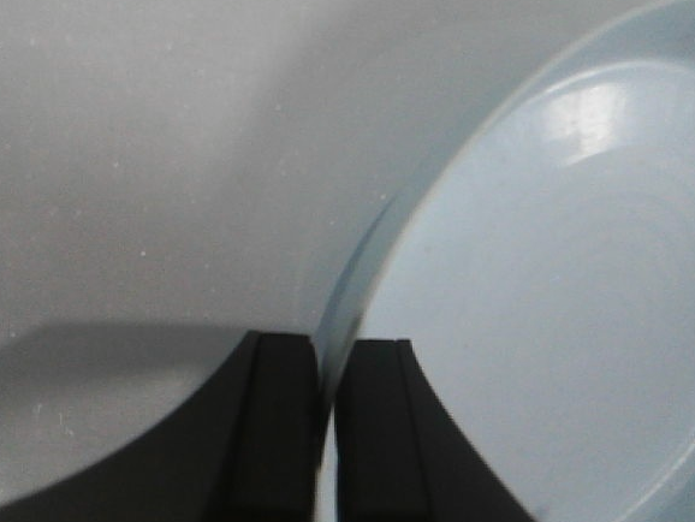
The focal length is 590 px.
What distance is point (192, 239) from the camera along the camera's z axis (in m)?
0.128

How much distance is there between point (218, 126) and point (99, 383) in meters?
0.060

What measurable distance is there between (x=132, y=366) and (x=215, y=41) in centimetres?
7.1

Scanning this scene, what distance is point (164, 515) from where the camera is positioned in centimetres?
6.6

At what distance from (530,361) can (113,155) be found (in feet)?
0.389

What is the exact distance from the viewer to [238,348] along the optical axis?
106mm

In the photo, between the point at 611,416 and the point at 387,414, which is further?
the point at 611,416

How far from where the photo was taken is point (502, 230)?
0.484 ft

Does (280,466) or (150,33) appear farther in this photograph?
(150,33)

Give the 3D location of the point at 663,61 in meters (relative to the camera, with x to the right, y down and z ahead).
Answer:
(0.081, -0.051, 0.152)

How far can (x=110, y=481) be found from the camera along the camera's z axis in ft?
0.234

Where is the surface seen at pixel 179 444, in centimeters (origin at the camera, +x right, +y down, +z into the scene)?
(-2.2, 2.4, 7.9)

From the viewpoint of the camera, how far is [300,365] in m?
0.104

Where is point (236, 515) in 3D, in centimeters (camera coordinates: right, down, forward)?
(-1.4, 3.1, 7.3)

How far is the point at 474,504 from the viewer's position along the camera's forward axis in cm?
7.5

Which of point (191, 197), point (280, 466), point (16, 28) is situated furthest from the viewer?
point (191, 197)

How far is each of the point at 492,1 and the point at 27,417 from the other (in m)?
0.140

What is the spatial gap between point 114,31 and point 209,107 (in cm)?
2.2

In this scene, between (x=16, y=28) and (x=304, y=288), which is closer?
(x=16, y=28)

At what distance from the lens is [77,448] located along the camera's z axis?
5.09 inches

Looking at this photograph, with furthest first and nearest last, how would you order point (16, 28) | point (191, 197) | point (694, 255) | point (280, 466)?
1. point (694, 255)
2. point (191, 197)
3. point (16, 28)
4. point (280, 466)

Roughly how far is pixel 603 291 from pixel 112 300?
130mm

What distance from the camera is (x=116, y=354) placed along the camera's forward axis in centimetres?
12.7
